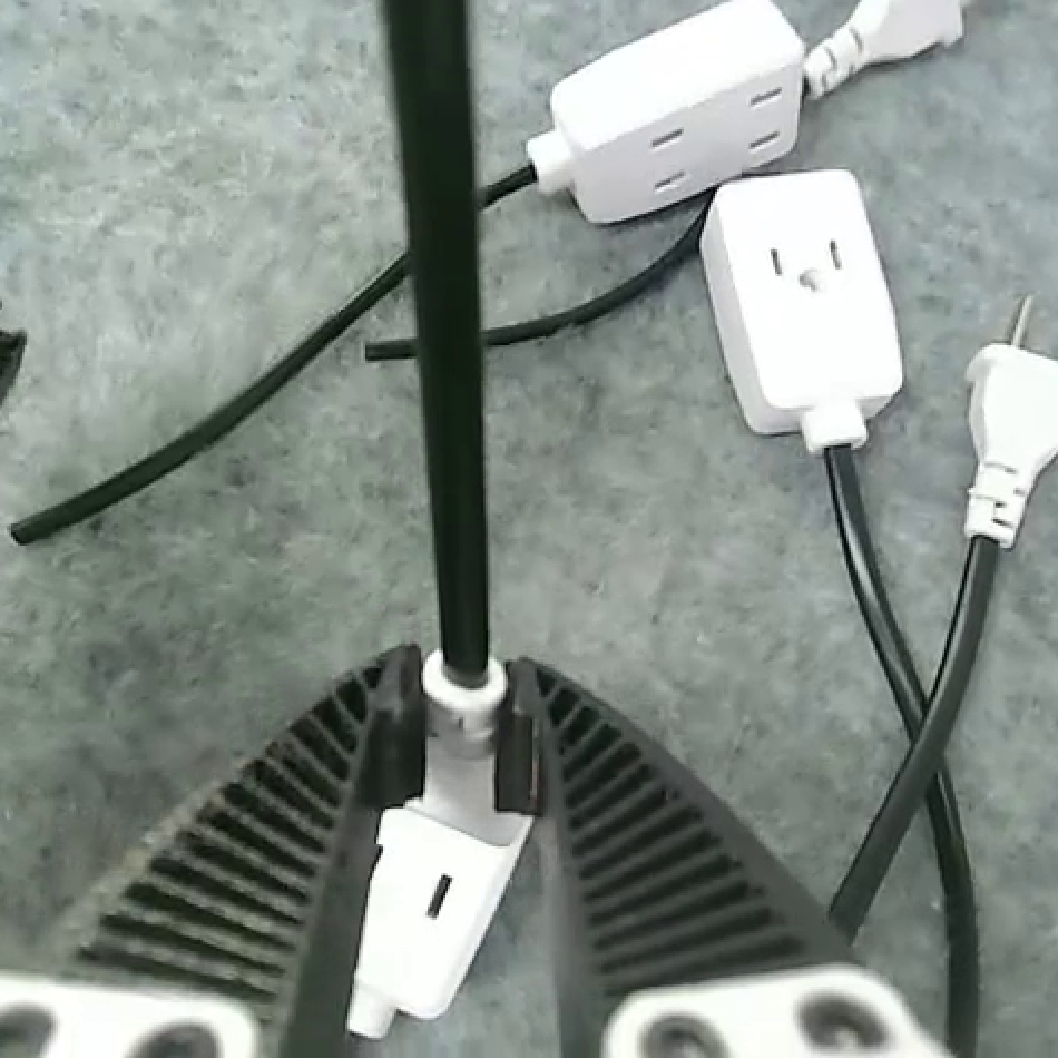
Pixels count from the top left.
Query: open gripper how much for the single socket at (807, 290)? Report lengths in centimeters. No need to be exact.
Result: 3 centimeters
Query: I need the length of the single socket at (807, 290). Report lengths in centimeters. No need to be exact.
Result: 6 centimeters
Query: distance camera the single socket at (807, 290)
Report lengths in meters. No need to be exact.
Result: 0.20 meters
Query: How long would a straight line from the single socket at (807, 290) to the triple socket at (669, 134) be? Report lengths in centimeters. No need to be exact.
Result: 4 centimeters
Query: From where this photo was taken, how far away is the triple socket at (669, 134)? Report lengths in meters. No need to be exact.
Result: 0.20 meters
